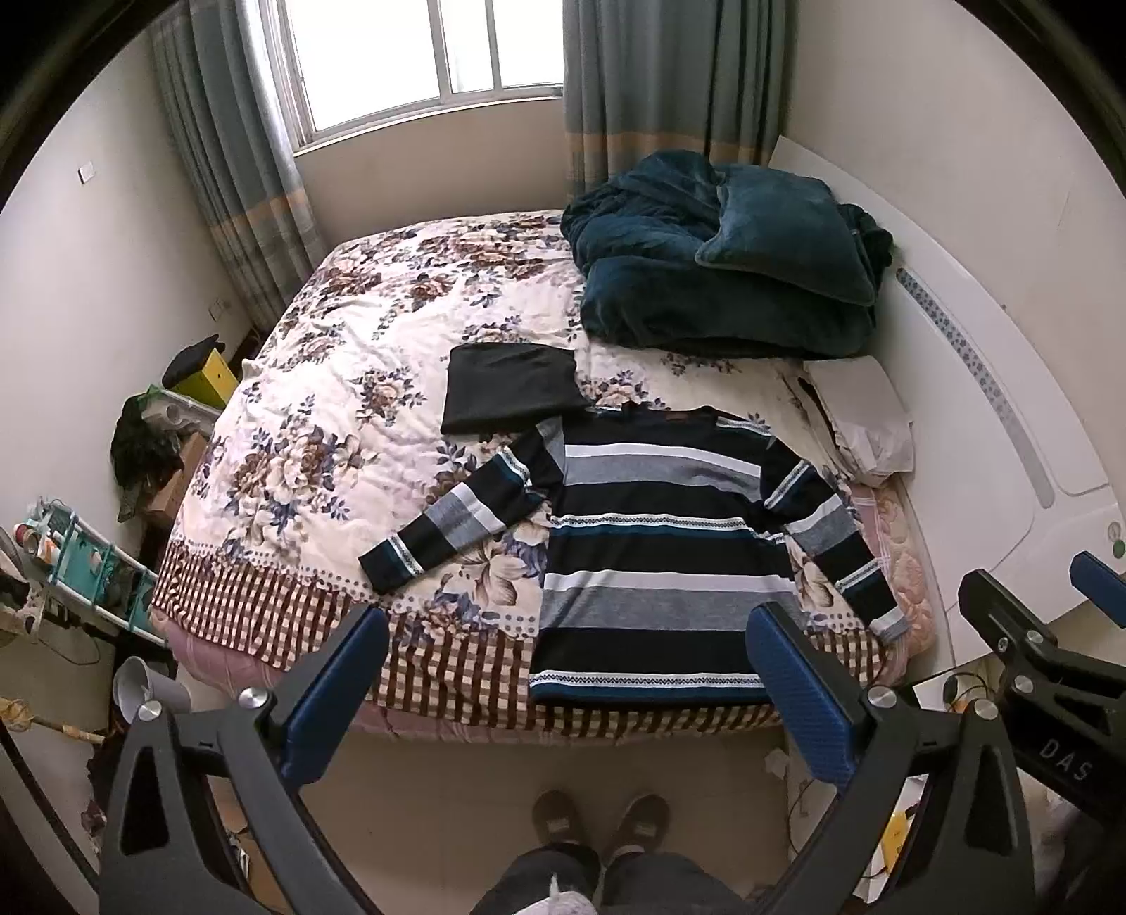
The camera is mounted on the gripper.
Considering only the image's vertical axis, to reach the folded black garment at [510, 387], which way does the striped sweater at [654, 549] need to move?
up
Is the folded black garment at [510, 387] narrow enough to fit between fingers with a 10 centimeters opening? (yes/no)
no
